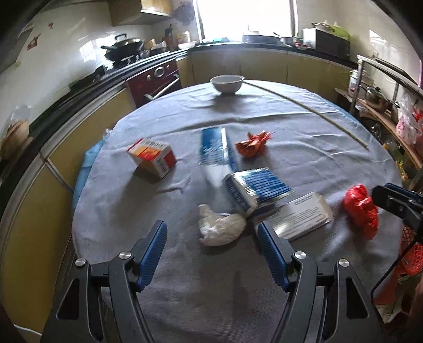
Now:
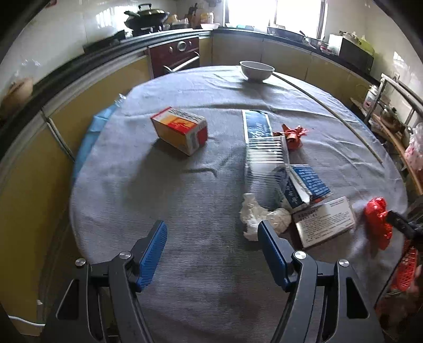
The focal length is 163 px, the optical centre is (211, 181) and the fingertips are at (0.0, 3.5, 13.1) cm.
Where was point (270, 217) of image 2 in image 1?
[217, 223]
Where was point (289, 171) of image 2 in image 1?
[234, 179]
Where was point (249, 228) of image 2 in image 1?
[202, 234]
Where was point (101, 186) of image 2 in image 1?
[94, 212]
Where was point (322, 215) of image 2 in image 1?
[285, 215]
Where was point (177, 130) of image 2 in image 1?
[145, 158]
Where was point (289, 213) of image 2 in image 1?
[242, 218]
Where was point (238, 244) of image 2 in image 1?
[200, 250]
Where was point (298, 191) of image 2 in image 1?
[244, 196]
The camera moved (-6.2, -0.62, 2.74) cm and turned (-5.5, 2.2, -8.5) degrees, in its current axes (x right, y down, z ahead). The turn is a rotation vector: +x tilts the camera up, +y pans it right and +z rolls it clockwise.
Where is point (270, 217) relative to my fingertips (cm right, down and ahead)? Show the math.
In image 1: (217, 223)
Lens distortion: small
Corrected for the turn = (217, 223) rotated by (5.5, -2.2, 8.5) degrees = (206, 207)
Parallax in x = 206 - 270 = -64 px
Pixels from centre = 206 - 211 = -5 px
Depth = (focal length * move right - pixels from centre * move ahead) / parallax = (163 * (-6.2) - (-5) * 2.74) / (-64) = (-1010.6 - (-13.7)) / (-64) = -996.9 / (-64) = 15.6 cm
Right of the camera ≈ 6.1 cm
Down from the camera ≈ 3.7 cm
From the fingertips = (right, down, depth) - fingertips = (6.1, 3.7, 15.6) - (0.0, 3.5, 13.1) = (6.1, 0.2, 2.5) cm
Between the fingers? no
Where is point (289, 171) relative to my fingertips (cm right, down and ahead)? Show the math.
In image 1: (234, 179)
Lens distortion: too large to triangulate
Depth by eye ≈ 15.9 cm
Right of the camera ≈ 8.4 cm
Down from the camera ≈ -1.0 cm
From the fingertips = (right, down, depth) - fingertips = (8.4, -1.0, 15.9) - (0.0, 3.5, 13.1) = (8.4, -4.5, 2.8) cm
Between the fingers? no
